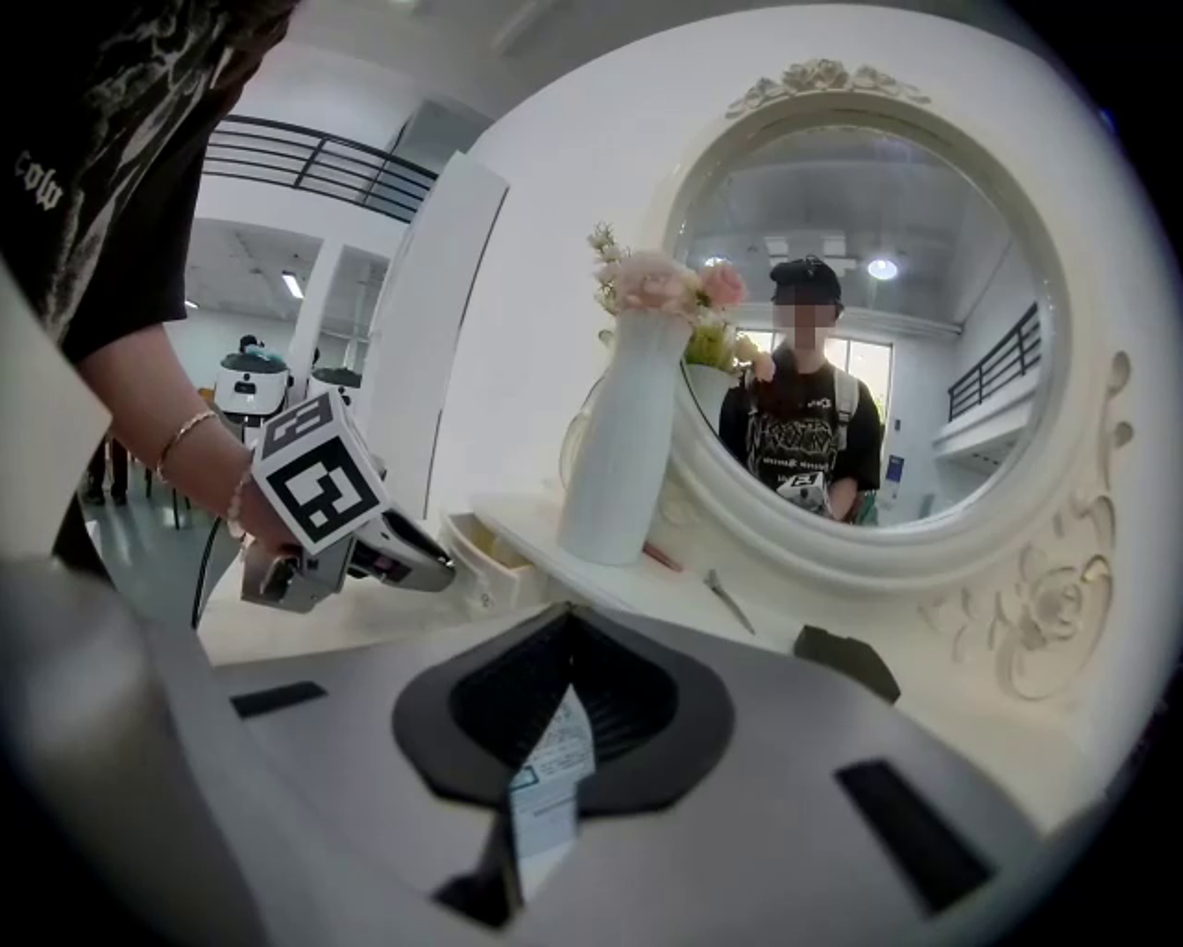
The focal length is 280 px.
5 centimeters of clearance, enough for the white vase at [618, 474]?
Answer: No
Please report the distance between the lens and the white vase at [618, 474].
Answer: 23.6 centimeters
